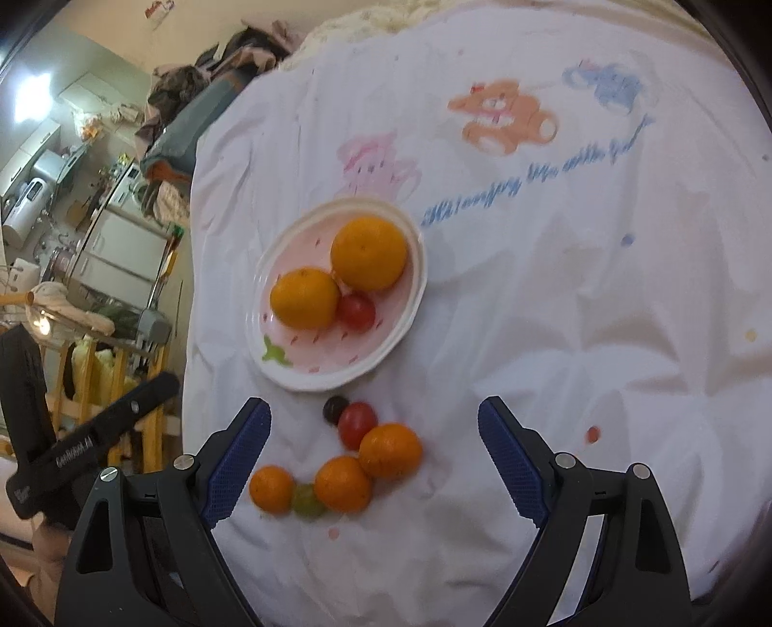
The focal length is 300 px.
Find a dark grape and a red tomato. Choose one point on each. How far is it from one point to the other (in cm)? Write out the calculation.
Dark grape: pixel (334, 409), depth: about 23.2 cm
Red tomato: pixel (356, 311), depth: about 24.3 cm
Difference in the image plane: about 8.1 cm
Depth difference = 24.3 - 23.2 = 1.1 cm
Distance = sqrt(difference in the image plane^2 + depth difference^2) = sqrt(8.1^2 + 1.1^2) = 8.2 cm
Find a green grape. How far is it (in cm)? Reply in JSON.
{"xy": [306, 498], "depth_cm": 19.9}
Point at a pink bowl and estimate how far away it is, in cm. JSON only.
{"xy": [289, 371], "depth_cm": 25.7}
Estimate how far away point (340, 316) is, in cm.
25.0
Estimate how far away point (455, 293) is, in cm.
21.8
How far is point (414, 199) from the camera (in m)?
0.271
